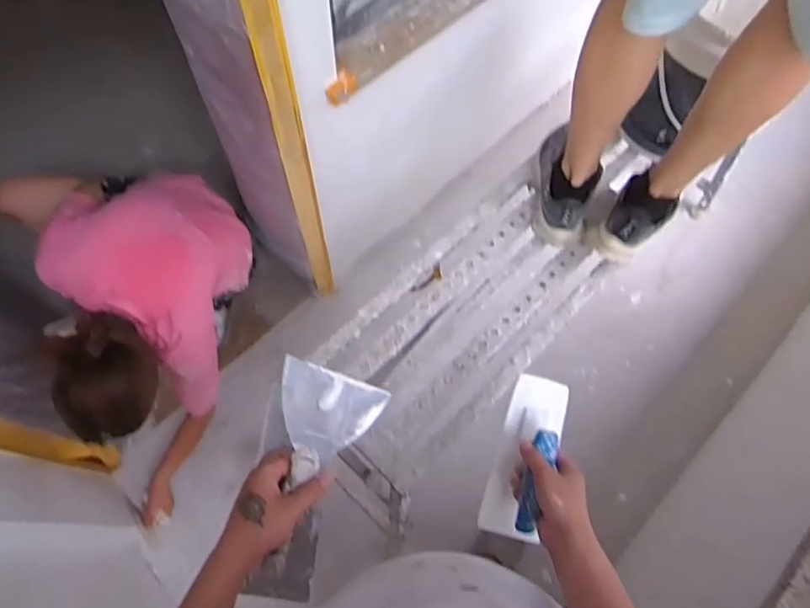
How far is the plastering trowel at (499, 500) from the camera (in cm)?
72.7
